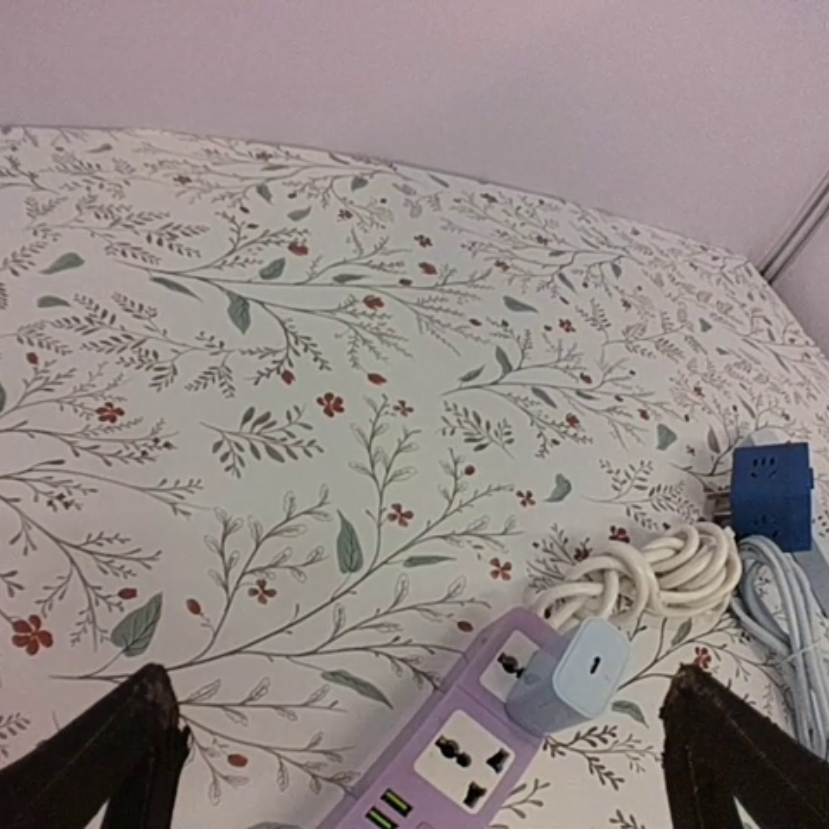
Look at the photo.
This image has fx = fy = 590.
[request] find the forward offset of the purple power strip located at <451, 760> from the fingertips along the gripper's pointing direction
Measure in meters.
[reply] 0.066 m
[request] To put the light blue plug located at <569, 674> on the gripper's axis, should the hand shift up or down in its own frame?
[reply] Down
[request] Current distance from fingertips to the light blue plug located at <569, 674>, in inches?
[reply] 5.3 in
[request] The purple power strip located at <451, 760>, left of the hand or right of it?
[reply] Right
